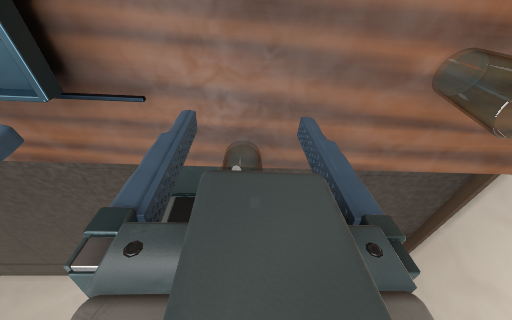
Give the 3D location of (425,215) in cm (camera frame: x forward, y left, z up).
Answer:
(183.7, -149.6, -49.0)

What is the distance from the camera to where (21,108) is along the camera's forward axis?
27.5 cm

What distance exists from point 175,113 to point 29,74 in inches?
5.45

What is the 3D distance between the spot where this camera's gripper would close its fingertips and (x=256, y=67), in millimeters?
115

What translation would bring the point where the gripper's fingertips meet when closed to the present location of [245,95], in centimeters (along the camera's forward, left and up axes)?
(10.4, 0.8, 5.4)

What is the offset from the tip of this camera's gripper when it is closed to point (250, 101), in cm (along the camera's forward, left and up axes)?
(10.9, 0.1, 4.8)

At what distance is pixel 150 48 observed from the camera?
0.232 meters

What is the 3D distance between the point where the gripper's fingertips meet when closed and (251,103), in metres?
0.120

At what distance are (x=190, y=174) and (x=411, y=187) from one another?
1613mm

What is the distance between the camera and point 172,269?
0.170ft

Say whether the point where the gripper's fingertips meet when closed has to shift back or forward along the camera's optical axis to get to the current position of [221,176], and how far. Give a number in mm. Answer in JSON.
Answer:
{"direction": "back", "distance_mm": 117}

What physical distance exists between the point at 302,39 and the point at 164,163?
0.208 metres

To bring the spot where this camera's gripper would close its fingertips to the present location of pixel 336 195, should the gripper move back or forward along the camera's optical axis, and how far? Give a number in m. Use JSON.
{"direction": "back", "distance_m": 0.067}

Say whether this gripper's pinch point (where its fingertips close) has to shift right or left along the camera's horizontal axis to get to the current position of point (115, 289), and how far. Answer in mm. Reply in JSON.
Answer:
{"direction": "left", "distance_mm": 26}

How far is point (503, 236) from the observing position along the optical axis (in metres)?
1.358

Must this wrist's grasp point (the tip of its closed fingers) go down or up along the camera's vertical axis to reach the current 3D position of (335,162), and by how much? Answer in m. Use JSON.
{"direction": "down", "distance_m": 0.031}

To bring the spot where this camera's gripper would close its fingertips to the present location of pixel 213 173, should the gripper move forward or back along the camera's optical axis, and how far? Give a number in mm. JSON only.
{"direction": "back", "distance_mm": 117}

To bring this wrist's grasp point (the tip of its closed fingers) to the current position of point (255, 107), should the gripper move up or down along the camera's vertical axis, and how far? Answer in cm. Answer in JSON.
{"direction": "up", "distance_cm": 4.2}

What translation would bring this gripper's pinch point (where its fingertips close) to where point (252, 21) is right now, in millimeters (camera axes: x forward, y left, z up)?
(51, -2, 115)

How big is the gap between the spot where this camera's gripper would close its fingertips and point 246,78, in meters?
0.114
